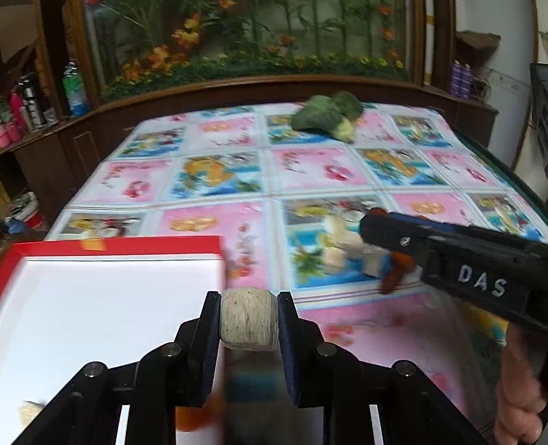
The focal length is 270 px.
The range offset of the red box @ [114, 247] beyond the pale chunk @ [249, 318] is 11 cm.
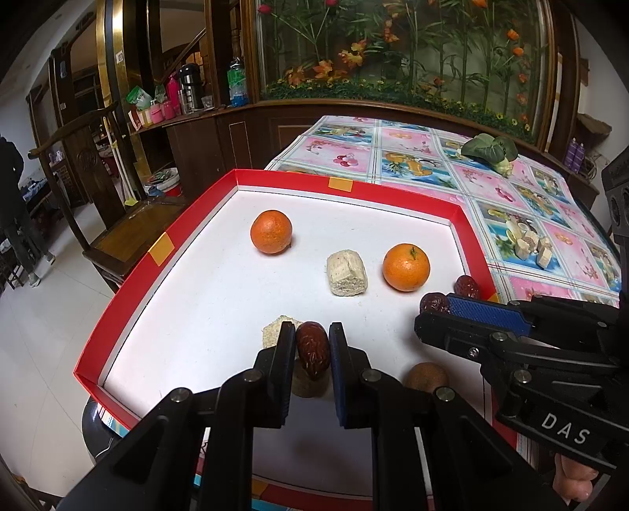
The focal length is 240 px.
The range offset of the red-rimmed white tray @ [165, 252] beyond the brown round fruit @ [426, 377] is 6 cm.
